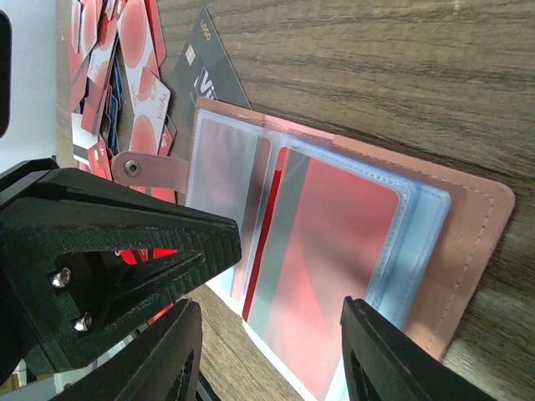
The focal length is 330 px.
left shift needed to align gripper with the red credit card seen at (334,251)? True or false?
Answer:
False
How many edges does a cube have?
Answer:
A cube has twelve edges.
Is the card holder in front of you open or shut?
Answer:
The card holder is open.
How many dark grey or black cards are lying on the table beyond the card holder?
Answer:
Just one
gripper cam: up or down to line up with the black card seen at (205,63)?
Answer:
Up
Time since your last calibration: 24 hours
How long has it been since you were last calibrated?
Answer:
24 hours
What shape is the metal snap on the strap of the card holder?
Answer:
Round
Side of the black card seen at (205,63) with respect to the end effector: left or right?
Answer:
Left
